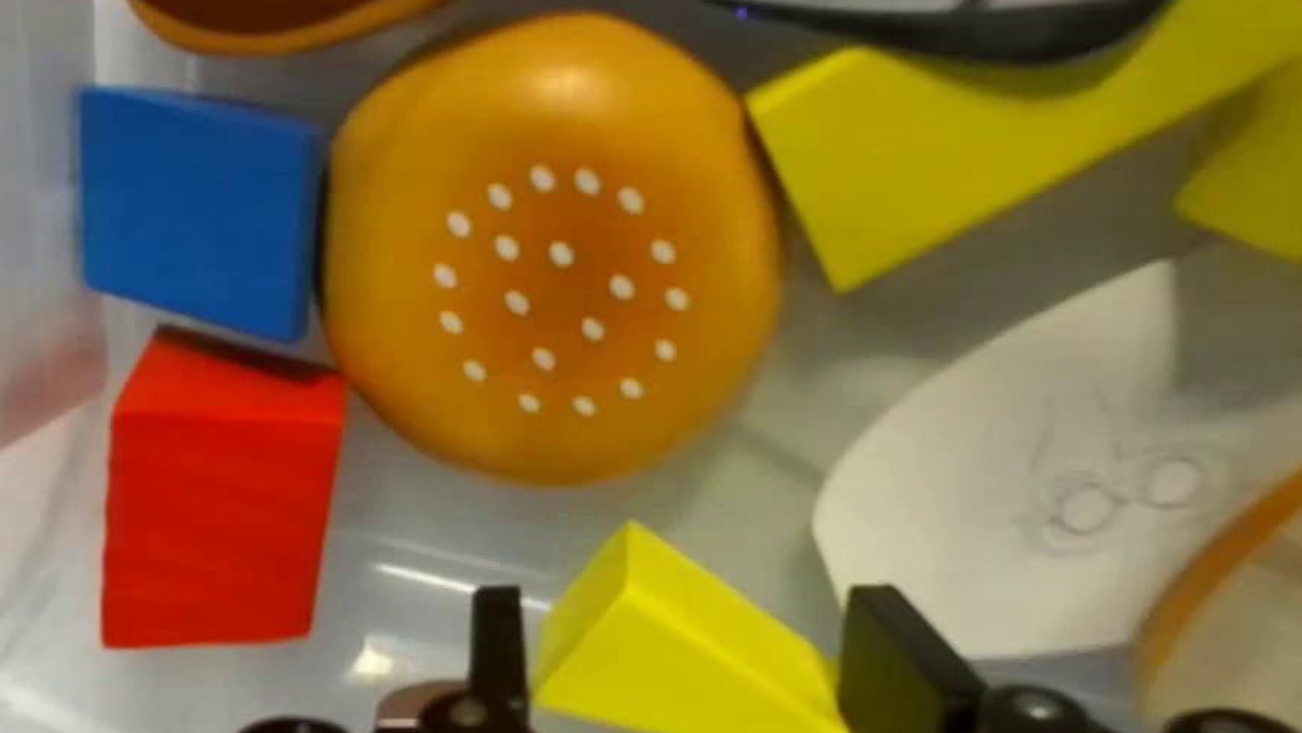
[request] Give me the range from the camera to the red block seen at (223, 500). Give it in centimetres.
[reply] ~17.7 cm.
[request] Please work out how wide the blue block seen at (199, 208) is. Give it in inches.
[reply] ~1.5 in.
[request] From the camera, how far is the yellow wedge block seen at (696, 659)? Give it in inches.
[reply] ~6.3 in.
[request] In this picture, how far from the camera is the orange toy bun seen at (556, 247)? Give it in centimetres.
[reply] ~15.4 cm.
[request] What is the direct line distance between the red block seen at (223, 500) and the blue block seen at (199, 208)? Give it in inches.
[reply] ~1.8 in.
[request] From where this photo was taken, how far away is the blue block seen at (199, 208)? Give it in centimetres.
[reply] ~16.2 cm.
